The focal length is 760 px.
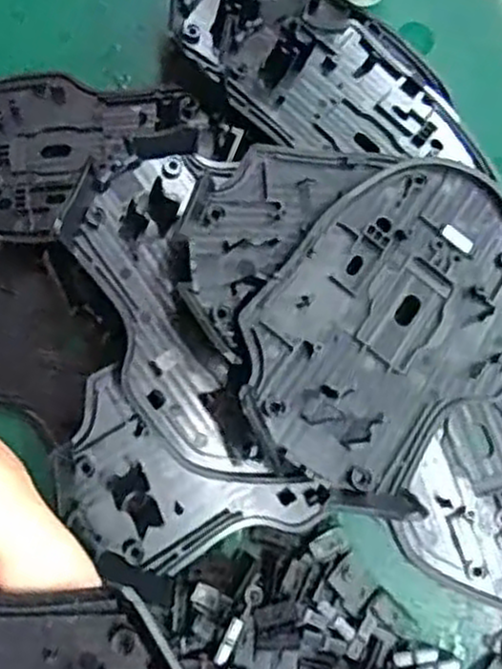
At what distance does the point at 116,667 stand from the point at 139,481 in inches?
2.22

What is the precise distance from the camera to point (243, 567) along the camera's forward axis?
0.862 ft

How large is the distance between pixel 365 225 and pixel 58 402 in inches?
4.72

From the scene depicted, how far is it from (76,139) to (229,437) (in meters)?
0.121

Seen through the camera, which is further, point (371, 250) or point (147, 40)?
point (147, 40)

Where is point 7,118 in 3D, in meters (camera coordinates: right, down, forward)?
(-0.092, -0.082, 0.273)

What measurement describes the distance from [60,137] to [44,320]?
0.223ft

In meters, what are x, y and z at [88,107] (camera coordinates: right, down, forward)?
(-0.062, -0.087, 0.276)

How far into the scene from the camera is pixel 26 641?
206 mm

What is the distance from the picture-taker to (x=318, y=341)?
0.235 meters

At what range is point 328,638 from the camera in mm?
259

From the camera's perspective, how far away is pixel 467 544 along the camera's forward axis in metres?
0.271

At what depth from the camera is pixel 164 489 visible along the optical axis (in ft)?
0.829

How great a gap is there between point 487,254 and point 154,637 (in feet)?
0.499

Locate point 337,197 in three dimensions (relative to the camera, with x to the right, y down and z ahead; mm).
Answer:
(28, -45, 248)

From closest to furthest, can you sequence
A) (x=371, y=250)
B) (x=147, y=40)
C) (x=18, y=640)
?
(x=18, y=640)
(x=371, y=250)
(x=147, y=40)

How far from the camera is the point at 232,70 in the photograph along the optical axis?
26.7 centimetres

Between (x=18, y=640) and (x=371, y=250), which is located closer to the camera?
(x=18, y=640)

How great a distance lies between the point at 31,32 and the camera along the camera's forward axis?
29.2cm

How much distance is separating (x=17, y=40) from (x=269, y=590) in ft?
0.736

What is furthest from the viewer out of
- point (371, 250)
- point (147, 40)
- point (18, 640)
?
point (147, 40)

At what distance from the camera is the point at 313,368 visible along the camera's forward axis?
0.768ft
